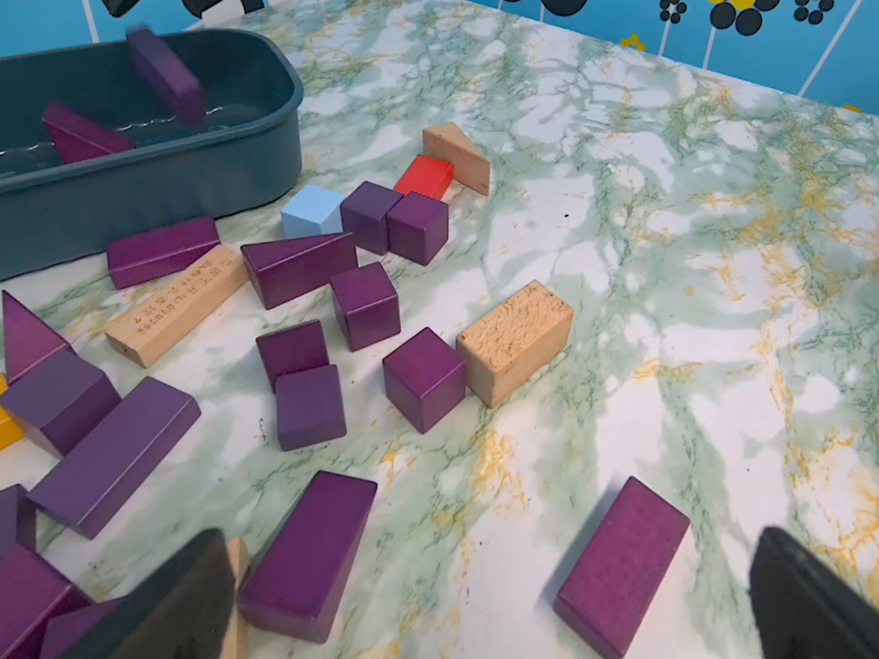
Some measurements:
quick one: wrist camera frame, up or down for the fingers to point at the purple brick located at [293, 588]
Tell me briefly. Down, toward the purple brick located at [293, 588].
what depth is the purple brick located at [293, 588] at
Answer in a sentence. Its depth is about 19.0 cm.
lateral offset of the purple brick located at [293, 588] from the gripper fingers? Reply in plain English. 6.7 cm left to line up with the purple brick located at [293, 588].
